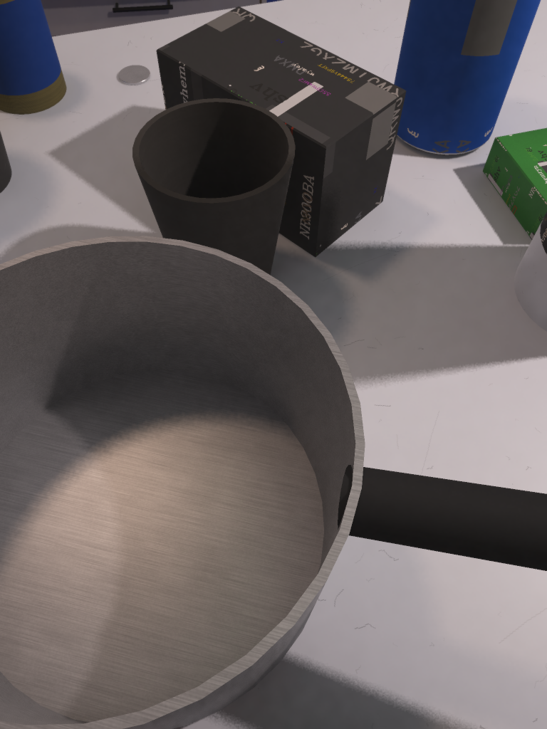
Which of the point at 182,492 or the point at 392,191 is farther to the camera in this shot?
the point at 392,191

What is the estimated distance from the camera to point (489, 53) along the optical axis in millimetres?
349

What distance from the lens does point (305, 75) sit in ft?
1.073

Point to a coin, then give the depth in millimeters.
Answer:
(134, 75), 458 millimeters

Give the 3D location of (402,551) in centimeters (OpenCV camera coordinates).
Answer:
(5.7, 8.3, 26.6)

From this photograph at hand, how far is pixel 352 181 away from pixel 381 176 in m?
0.035

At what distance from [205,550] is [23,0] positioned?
0.358 meters

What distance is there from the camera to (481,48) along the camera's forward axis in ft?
1.134

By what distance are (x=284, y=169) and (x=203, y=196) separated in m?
0.079

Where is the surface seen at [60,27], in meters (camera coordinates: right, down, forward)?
(-0.563, -0.894, 1.586)

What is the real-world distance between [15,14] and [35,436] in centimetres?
27.7

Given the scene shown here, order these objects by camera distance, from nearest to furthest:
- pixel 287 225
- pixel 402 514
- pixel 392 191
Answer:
pixel 402 514, pixel 287 225, pixel 392 191

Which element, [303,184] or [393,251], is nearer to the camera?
[303,184]

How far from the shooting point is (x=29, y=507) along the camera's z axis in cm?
27.1

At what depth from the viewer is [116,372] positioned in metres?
0.307

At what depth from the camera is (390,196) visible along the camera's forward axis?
1.282 feet

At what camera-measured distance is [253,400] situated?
30.2 centimetres

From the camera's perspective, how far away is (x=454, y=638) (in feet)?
0.809
